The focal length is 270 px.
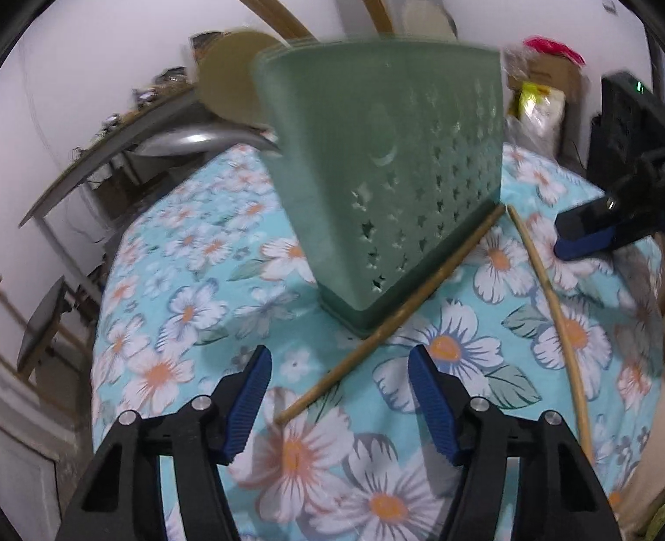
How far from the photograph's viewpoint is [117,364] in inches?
6.51

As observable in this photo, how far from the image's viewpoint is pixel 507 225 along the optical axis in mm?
183

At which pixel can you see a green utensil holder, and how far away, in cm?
(380,166), 10.2 cm

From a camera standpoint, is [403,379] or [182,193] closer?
[403,379]

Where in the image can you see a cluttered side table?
(96, 166)

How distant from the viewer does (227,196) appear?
350 millimetres

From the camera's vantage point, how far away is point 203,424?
63mm

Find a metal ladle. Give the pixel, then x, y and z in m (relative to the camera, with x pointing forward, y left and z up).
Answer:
(197, 140), at (0.101, 0.061, 0.059)

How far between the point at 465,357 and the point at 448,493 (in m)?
0.069

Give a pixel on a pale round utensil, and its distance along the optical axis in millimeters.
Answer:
(232,75), 106 millimeters

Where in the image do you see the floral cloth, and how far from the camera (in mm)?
[184, 254], 270 mm

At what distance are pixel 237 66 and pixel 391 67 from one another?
0.081 meters

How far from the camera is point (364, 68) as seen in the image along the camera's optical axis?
0.075 m

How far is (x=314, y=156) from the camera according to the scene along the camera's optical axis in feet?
0.279

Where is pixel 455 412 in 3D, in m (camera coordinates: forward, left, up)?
(0.070, -0.039, -0.044)

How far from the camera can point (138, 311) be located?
21.4 cm

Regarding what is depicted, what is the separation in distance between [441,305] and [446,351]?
0.100ft

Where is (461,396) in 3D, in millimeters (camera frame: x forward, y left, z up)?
(77, -44, -43)

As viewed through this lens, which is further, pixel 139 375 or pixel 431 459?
pixel 139 375

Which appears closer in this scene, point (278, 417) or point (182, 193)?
point (278, 417)

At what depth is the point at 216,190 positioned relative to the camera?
0.381m

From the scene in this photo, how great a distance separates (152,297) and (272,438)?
0.197 meters
